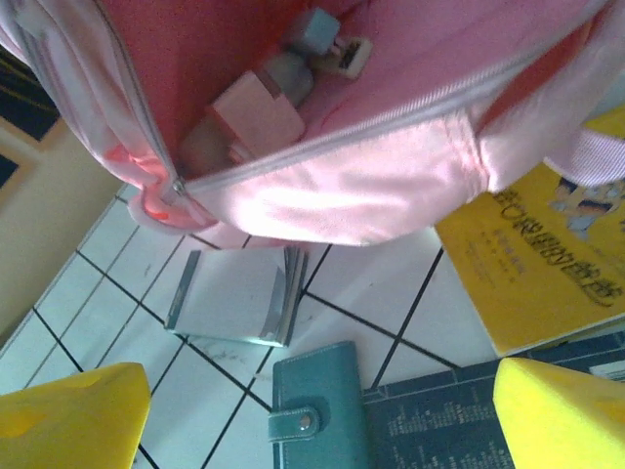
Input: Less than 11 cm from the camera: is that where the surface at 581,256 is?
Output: No.
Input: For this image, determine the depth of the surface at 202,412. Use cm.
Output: 34.7
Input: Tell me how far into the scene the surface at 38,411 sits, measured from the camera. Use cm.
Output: 6.9
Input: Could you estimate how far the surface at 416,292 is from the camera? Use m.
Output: 0.308
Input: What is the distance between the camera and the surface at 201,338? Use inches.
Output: 15.3
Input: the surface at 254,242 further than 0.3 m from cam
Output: Yes.
